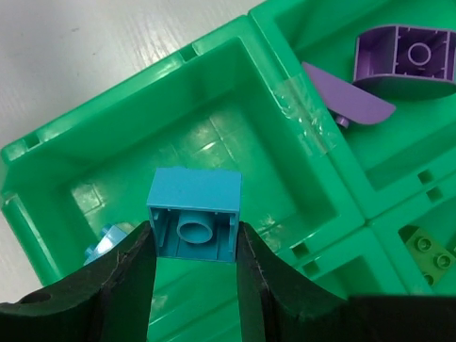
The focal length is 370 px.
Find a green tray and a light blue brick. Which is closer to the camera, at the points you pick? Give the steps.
Green tray: at (23, 163), depth ≈ 19.0 cm
Light blue brick: at (193, 210), depth ≈ 12.5 cm
Comparison: 12.5 < 19.0
Closer: light blue brick
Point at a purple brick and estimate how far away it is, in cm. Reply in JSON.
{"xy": [406, 55], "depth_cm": 21.8}
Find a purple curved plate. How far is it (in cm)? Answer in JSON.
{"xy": [348, 97], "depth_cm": 22.4}
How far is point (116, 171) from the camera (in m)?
0.26
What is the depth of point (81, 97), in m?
0.26
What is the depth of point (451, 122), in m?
0.25
